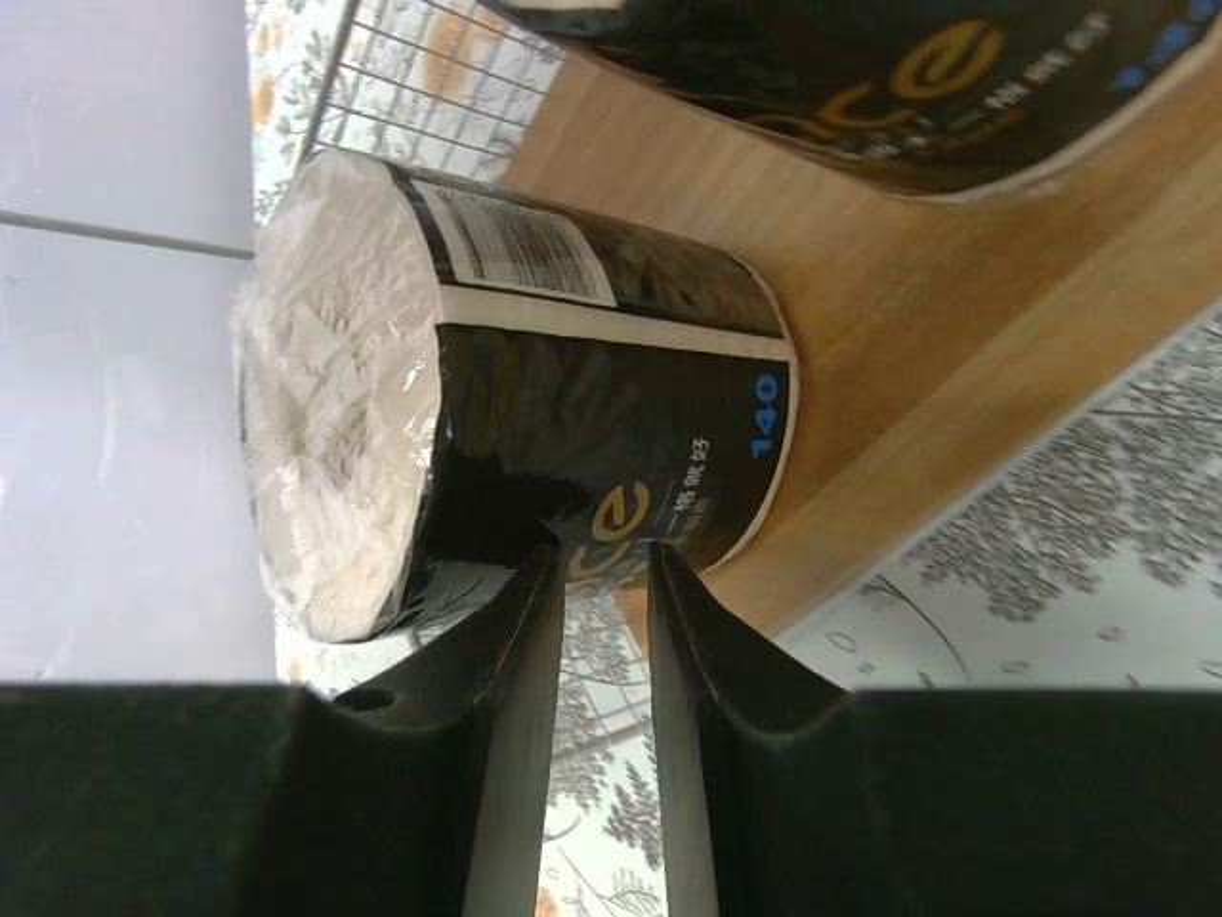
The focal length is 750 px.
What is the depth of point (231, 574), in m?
0.521
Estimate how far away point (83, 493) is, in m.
0.466
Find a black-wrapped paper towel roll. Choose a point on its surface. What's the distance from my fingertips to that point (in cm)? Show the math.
Where the fingertips would meet: at (604, 563), depth ≈ 14.9 cm
Black-wrapped paper towel roll: at (489, 373), depth ≈ 12.5 cm
Ahead = object depth − fingertip depth = 12.5 − 14.9 = -2.4 cm
Right of the fingertips ≈ -1.9 cm
Down from the fingertips ≈ -3.5 cm
Straight-line distance = √(ahead² + right² + down²) = √((-2.4)² + (-1.9)² + (-3.5)²) = 4.6 cm
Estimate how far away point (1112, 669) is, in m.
0.155
